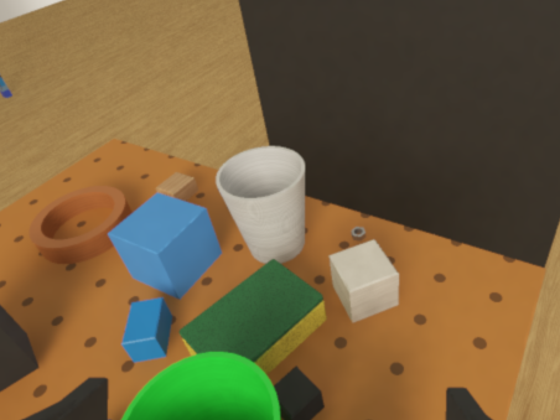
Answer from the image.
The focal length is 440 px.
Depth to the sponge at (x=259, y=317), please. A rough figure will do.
35 cm, roughly.
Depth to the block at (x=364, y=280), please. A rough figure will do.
34 cm, roughly.
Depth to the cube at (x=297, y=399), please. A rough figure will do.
30 cm, roughly.
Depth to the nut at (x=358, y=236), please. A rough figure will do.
43 cm, roughly.
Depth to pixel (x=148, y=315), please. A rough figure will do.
38 cm, roughly.
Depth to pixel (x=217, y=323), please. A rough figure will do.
35 cm, roughly.
